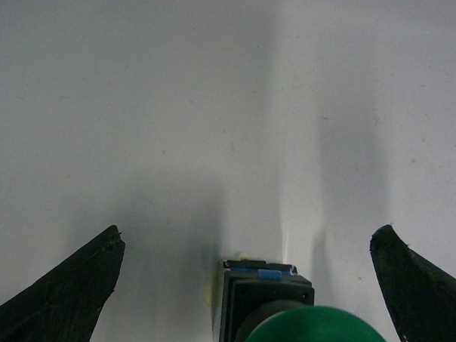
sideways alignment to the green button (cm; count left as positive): -0.9
